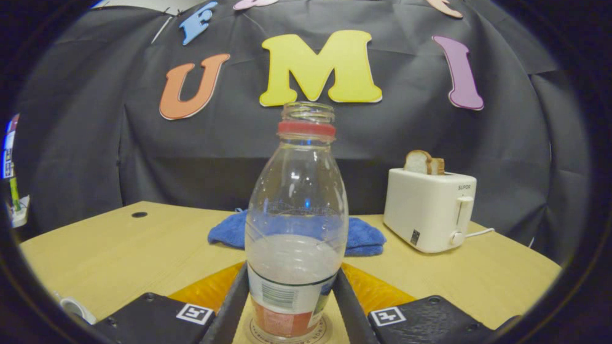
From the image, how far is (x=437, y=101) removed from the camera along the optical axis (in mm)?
421

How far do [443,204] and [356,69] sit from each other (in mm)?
454

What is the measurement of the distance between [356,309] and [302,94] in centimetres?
55.5

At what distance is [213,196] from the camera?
0.59 metres

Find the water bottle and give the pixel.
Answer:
[297, 223]

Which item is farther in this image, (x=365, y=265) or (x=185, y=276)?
(x=365, y=265)

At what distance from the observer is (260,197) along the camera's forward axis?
0.10 m

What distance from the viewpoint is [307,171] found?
9.6cm

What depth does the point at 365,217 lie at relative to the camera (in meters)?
0.51

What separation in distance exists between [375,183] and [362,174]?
50 millimetres

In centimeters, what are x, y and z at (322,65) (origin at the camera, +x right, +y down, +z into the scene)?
(5.4, -35.5, 49.7)

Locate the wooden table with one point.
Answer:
[134, 247]

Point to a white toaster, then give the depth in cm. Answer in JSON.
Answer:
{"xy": [430, 209], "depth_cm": 28.7}

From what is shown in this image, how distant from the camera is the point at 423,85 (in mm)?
427

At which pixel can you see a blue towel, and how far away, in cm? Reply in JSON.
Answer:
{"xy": [357, 235], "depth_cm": 34.8}

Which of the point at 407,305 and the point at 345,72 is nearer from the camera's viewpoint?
the point at 407,305

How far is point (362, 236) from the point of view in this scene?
1.123ft

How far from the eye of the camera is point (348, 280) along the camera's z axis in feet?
0.34

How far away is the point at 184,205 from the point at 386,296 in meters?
0.73

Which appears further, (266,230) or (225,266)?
(225,266)

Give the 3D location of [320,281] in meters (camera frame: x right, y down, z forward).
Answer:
(0.009, 0.070, 0.095)
